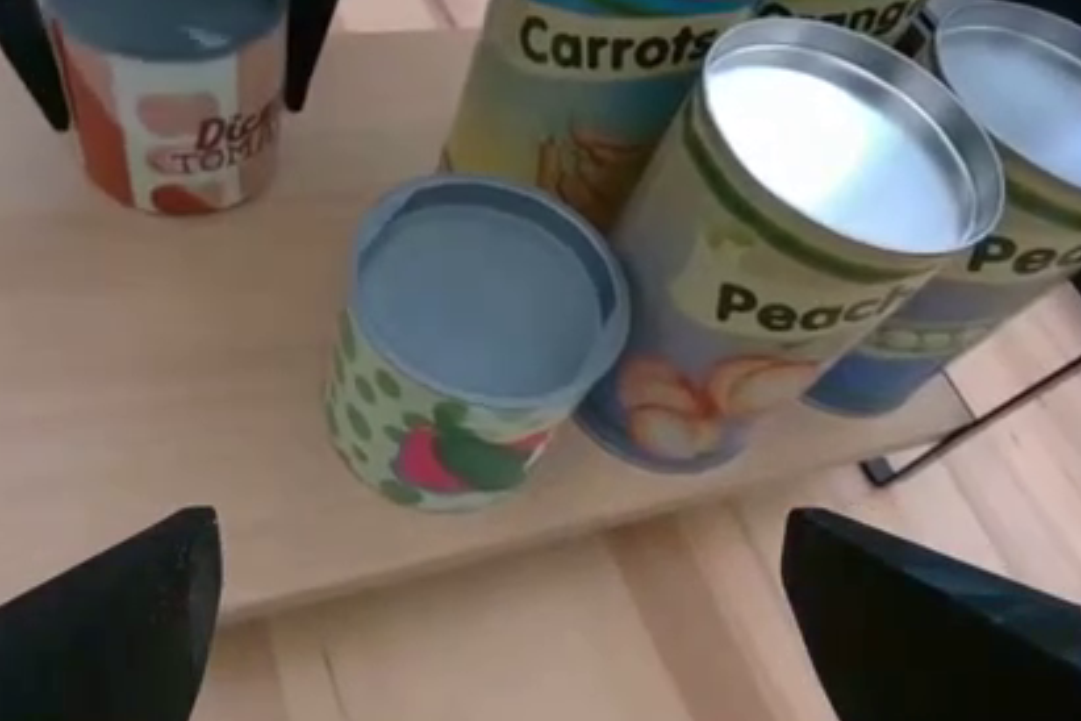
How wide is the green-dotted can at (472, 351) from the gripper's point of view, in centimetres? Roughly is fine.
About 6 centimetres, judging by the image.
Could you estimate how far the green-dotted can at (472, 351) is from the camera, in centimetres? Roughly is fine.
18 centimetres, roughly.
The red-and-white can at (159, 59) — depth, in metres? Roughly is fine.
Somewhere near 0.20 metres.
